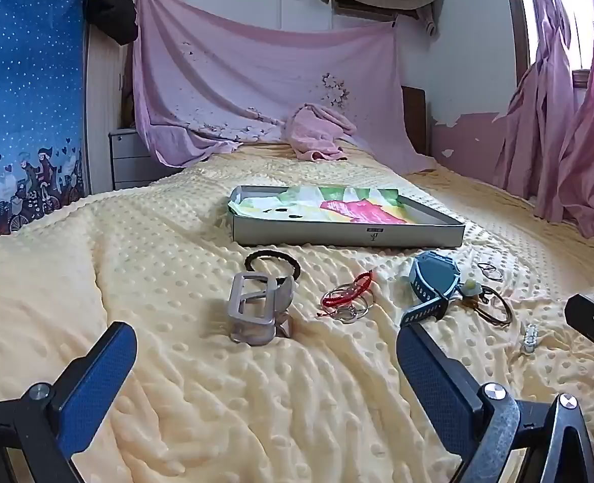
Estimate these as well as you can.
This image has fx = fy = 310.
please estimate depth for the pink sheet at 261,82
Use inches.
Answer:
65.2
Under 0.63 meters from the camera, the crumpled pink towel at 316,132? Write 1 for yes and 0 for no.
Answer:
0
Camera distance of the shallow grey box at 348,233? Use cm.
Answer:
39.2
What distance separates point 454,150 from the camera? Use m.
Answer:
1.649
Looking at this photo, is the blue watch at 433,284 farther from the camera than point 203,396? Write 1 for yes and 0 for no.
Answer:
1
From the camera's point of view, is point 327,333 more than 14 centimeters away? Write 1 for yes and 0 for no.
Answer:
1
